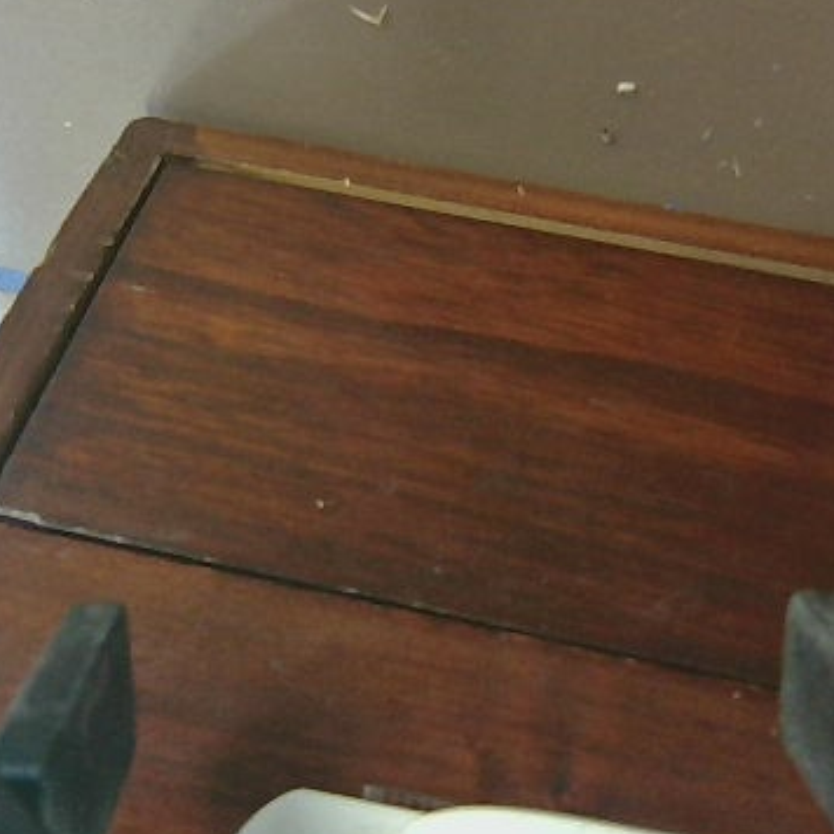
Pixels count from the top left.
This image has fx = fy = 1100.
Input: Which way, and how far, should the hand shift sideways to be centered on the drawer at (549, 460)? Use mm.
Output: Right by 19 millimetres
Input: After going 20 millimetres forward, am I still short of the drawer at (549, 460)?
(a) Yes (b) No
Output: a
